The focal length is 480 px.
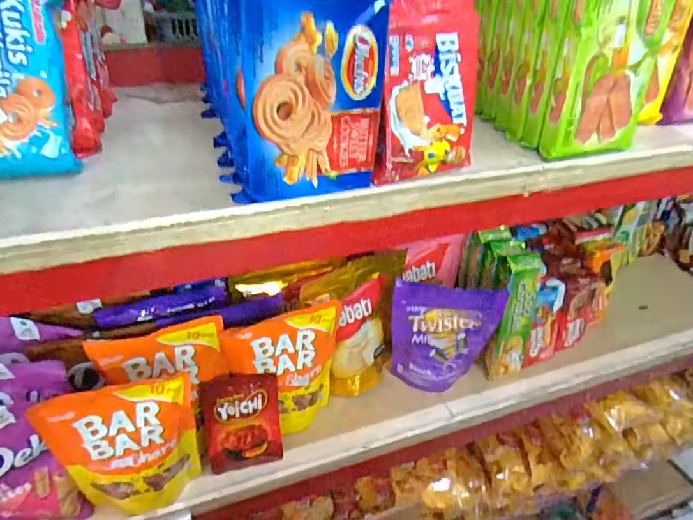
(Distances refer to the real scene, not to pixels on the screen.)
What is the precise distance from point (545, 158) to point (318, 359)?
14.68 inches

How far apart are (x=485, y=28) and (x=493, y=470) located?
2.528ft

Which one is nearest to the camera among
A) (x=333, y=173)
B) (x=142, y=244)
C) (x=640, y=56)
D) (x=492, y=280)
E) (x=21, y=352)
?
(x=142, y=244)

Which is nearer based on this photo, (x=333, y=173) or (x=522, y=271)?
(x=333, y=173)

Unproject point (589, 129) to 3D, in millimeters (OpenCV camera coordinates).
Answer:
(264, -142, 526)

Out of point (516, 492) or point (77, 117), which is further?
point (516, 492)

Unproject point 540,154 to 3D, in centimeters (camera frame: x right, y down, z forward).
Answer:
(21.6, -11.7, 53.8)

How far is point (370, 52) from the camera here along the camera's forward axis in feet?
1.222

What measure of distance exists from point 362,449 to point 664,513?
1327 mm

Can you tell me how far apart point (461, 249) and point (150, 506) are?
0.584 metres

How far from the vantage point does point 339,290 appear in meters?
0.676

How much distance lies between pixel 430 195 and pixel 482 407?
0.428 metres

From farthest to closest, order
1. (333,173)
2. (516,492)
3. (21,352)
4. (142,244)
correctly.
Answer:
(516,492)
(21,352)
(333,173)
(142,244)

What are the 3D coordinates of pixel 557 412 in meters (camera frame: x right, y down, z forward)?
(0.417, 0.301, 0.957)

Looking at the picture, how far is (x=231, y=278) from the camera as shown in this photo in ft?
2.240

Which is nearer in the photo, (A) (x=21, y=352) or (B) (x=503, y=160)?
(B) (x=503, y=160)

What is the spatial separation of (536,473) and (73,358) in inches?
33.13

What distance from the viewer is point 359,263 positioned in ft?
2.247

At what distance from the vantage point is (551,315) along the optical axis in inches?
31.39

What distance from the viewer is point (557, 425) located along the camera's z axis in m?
0.961

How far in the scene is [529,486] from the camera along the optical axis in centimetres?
91.6

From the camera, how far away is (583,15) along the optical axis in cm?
45.9

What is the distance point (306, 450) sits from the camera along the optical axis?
2.238 ft
